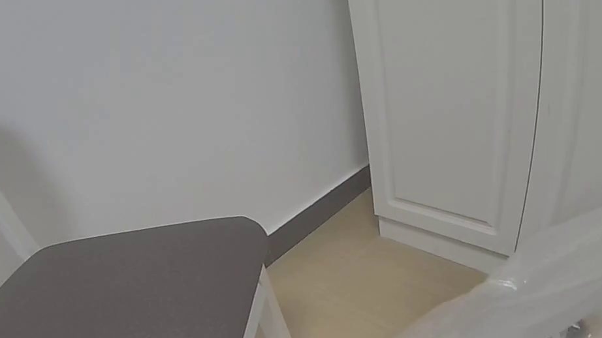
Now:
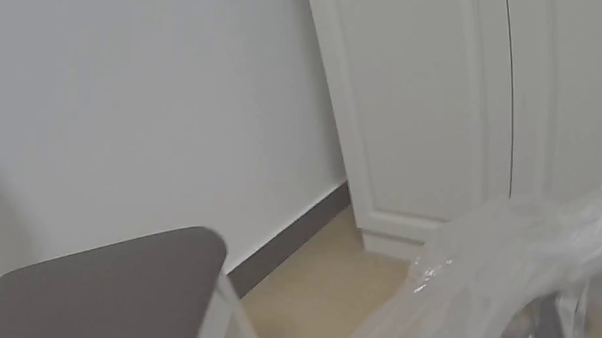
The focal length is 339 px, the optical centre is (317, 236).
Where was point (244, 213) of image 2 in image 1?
[271, 193]
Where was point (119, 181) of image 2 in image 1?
[152, 159]
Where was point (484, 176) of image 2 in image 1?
[503, 177]
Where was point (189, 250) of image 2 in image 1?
[235, 241]
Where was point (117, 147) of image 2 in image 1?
[151, 127]
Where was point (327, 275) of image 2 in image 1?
[344, 257]
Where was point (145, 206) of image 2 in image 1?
[175, 184]
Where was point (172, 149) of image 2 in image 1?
[203, 130]
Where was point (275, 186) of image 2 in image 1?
[299, 169]
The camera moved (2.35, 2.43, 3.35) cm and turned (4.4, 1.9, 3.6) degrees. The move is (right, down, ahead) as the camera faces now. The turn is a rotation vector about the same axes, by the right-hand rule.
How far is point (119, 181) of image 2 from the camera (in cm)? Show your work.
Same point in image 1: (152, 159)
Lens distortion: too large to triangulate
Depth by eye ≈ 61.6 cm
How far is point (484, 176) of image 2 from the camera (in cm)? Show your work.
Same point in image 1: (503, 177)
Lens distortion: too large to triangulate
Depth by eye ≈ 63.0 cm
